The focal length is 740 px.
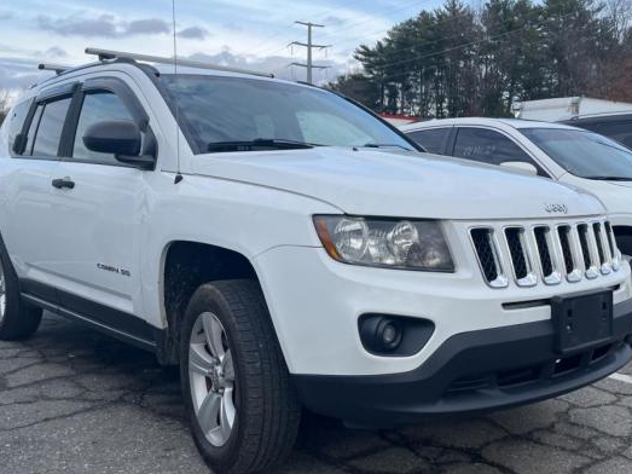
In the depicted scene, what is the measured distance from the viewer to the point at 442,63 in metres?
59.2

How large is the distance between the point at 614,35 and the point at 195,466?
193 feet

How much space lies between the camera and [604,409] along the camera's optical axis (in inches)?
153

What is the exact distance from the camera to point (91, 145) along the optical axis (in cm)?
350

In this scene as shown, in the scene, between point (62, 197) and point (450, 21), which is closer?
point (62, 197)

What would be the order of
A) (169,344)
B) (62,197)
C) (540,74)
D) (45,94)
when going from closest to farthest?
(169,344), (62,197), (45,94), (540,74)

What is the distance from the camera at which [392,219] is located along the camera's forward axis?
266 cm

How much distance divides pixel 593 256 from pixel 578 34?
55597mm

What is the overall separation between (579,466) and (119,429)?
2150 millimetres

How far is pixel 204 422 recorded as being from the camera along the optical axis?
3.18 m

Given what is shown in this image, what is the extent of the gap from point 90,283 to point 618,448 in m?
2.80

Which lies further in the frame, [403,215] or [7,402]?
[7,402]

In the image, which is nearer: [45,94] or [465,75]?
[45,94]

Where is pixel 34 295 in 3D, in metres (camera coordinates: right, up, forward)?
(-1.79, -0.37, 4.78)

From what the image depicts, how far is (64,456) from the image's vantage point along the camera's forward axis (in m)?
3.30

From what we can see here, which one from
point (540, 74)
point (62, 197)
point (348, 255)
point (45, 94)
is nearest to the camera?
point (348, 255)

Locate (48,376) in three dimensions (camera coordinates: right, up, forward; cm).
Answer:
(-162, -85, 453)

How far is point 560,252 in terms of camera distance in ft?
9.62

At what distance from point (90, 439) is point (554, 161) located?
12.5ft

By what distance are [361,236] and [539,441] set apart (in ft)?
5.01

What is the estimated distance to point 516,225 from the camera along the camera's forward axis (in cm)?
282

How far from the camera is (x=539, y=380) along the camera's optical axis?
283 cm

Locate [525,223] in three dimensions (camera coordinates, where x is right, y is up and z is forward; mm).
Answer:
(806, 54, 2844)
